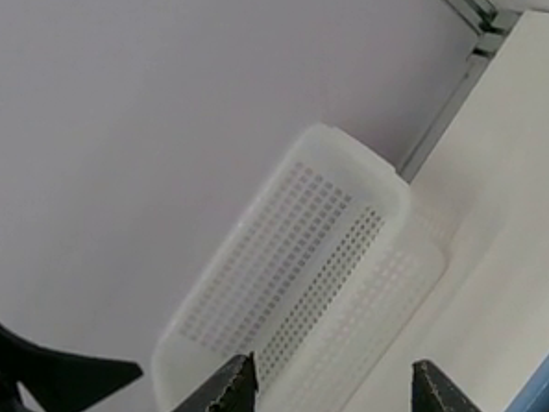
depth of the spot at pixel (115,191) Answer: 0.791 metres.
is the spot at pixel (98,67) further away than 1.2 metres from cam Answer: No.
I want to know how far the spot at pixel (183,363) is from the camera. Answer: 0.850 metres.
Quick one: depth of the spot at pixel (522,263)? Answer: 0.615 metres.
